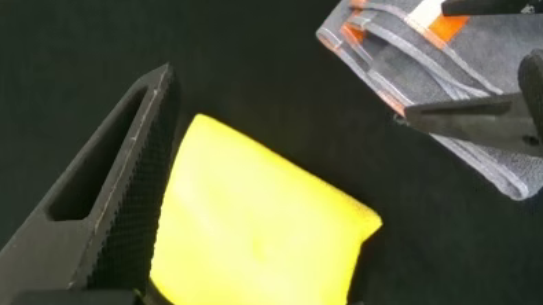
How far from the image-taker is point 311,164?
319 millimetres

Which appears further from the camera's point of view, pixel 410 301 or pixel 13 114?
pixel 13 114

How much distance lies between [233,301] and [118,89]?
182 mm

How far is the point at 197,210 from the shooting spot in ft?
0.926

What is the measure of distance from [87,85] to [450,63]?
27.1cm

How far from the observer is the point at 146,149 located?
9.9 centimetres

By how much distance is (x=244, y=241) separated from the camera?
10.84 inches

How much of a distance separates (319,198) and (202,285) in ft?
0.288

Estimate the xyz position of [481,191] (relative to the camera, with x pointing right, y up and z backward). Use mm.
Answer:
(148, -27, -307)

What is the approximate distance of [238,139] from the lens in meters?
0.298

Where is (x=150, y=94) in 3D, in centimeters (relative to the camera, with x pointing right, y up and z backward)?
(-3.0, 1.5, -11.0)

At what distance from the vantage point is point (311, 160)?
0.320 metres

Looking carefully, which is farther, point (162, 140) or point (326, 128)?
point (326, 128)

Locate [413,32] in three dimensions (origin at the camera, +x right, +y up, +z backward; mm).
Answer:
(100, 85, -305)

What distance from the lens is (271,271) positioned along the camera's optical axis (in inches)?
10.59

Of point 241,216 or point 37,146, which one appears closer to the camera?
point 241,216

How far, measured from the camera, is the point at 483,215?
303 mm

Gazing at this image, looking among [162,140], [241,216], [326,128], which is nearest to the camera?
[162,140]

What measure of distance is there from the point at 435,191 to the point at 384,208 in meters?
0.038

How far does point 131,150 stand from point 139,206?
1.2 cm

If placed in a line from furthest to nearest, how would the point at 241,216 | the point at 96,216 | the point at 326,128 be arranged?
the point at 326,128, the point at 241,216, the point at 96,216

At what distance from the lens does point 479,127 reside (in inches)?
7.54

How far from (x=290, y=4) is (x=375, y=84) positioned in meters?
0.097
